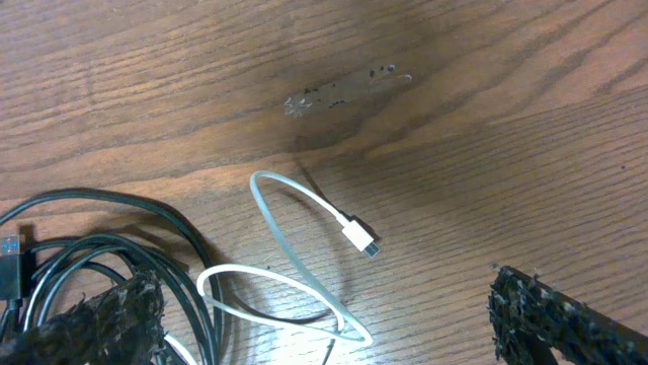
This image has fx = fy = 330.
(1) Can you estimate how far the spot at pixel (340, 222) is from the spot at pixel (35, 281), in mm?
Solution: About 200 mm, straight-line.
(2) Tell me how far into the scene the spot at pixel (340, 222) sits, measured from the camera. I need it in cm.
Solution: Roughly 20.1 cm.
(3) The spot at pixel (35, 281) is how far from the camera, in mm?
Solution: Close to 210 mm.
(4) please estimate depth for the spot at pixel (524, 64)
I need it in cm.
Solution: Depth: 20.4 cm.
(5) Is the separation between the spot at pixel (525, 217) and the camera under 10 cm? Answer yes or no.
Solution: No.
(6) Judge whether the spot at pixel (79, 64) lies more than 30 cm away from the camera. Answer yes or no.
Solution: No.
